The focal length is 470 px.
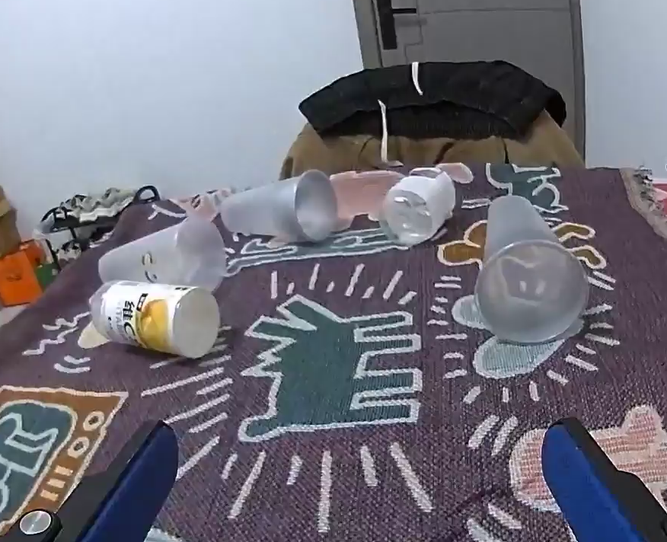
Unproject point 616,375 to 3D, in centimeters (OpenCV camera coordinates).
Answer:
(20.0, 7.3, 28.4)

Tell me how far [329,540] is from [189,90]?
6.493 feet

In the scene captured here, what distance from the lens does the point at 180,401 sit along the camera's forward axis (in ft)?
1.165

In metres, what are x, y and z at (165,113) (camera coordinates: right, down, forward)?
(-0.752, -0.707, 1.920)

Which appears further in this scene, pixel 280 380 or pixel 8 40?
pixel 8 40

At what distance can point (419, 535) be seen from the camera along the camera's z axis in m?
0.220

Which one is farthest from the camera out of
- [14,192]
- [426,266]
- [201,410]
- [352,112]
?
[14,192]

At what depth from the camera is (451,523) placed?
22.4 centimetres

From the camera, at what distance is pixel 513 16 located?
153.6 cm

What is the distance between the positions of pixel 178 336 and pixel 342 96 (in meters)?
0.640

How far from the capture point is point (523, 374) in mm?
314

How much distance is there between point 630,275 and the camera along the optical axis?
39.0cm

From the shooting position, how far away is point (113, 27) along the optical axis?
173.6cm

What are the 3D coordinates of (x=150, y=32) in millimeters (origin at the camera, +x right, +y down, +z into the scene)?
(-802, -1039, 1740)

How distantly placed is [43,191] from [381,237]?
7.735ft

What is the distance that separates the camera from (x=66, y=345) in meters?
0.463

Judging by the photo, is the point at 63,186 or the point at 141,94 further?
the point at 63,186

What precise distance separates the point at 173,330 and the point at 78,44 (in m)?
2.093

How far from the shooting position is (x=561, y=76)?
161.6 cm

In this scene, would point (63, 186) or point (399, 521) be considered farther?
point (63, 186)

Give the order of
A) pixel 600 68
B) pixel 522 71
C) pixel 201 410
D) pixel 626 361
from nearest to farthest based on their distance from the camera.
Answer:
pixel 626 361 → pixel 201 410 → pixel 522 71 → pixel 600 68

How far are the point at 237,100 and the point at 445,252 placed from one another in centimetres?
162.7

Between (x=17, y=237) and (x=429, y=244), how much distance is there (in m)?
2.696
